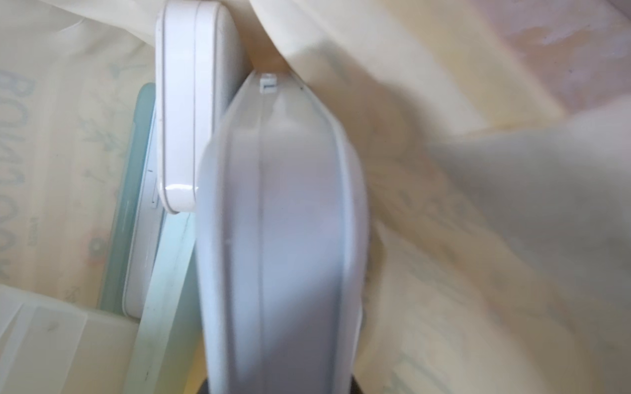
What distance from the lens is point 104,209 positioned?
0.238 meters

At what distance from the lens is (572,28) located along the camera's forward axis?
0.760ft

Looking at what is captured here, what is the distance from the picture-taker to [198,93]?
0.121m

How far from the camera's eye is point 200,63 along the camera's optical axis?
11.8 cm

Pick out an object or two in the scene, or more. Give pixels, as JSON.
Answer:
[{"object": "grey pencil case", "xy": [275, 255]}]

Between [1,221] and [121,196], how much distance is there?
0.241 ft

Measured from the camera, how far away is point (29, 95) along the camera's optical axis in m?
0.186

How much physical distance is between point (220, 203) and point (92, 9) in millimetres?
154

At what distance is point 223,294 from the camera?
54 mm

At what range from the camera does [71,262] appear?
9.07 inches

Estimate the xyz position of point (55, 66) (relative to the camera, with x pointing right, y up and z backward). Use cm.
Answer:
(-16.4, 7.7, -19.6)

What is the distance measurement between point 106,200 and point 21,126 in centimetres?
7.0

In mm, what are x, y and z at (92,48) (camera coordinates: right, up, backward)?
(-146, 90, -206)

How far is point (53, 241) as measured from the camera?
0.721 feet
